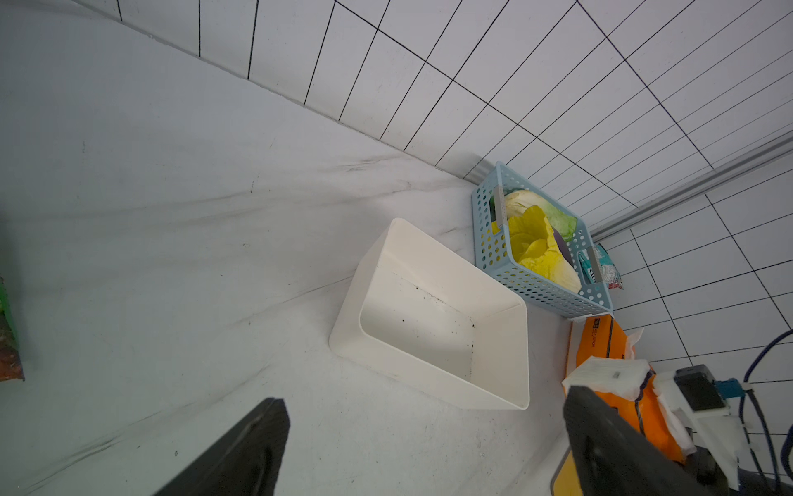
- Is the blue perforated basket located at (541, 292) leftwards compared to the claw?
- no
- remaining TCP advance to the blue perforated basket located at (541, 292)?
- 33.6 cm
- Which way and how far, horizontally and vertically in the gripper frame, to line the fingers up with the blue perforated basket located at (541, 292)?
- right by 22.5 cm, down by 19.1 cm
